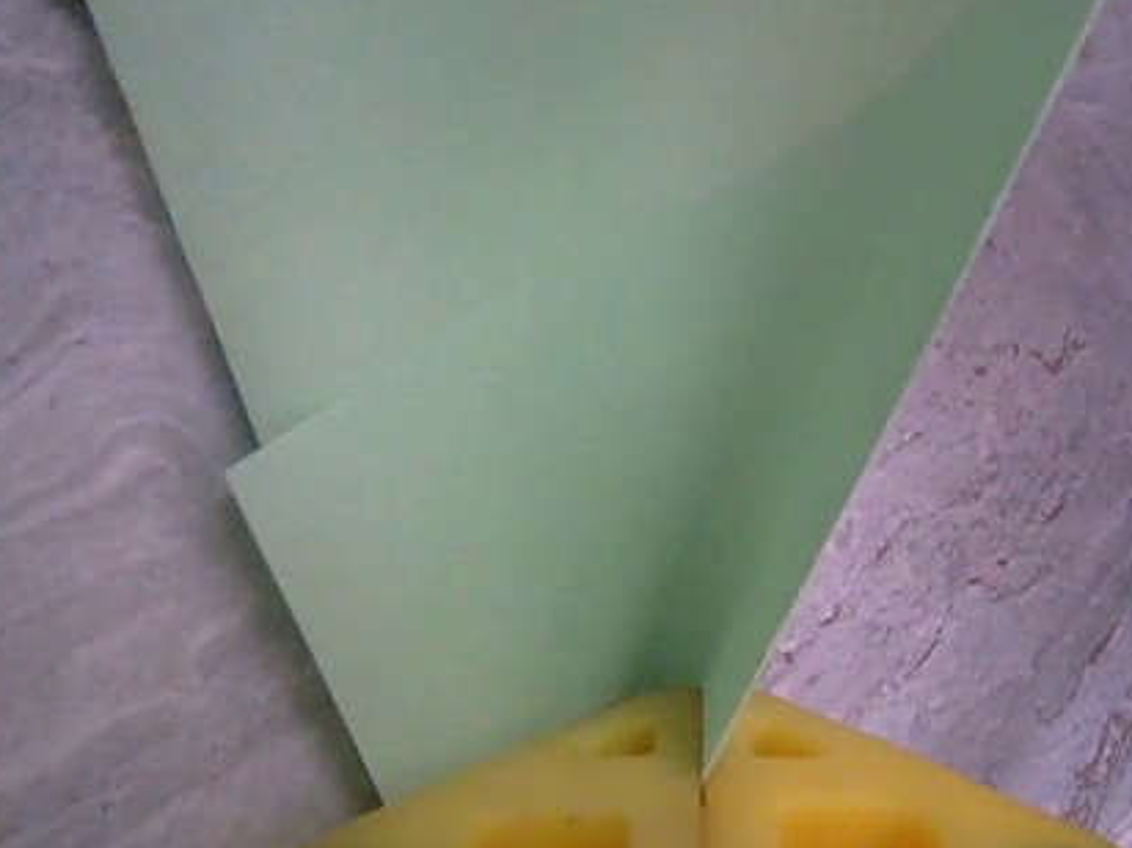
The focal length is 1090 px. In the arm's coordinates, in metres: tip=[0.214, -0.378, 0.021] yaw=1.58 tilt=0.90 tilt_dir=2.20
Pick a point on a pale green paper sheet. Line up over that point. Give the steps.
Pale green paper sheet: at (590, 48)
Going straight down, the gripper lands at: (645, 735)
Error right in the image ≈ -0.014 m
Error up in the image ≈ 0.057 m
Image right, in the arm's axes = (cos(yaw), sin(yaw)) = (cos(1.58), sin(1.58)) = (-0.009, 1.000)
Image up, in the arm's axes = (-sin(yaw), cos(yaw)) = (-1.000, -0.009)
Move = error right × image right + error up × image up = -0.014 × (-0.009, 1.000) + 0.057 × (-1.000, -0.009) = (-0.057, -0.015) m
Target = tip + move = (0.214, -0.378) + (-0.057, -0.015) = (0.157, -0.393) m
Length of the move = √((-0.057)² + (-0.015)²) = 0.059 m
Lined up already (within 0.02 m)? 0.059 ≥ 0.02, so no
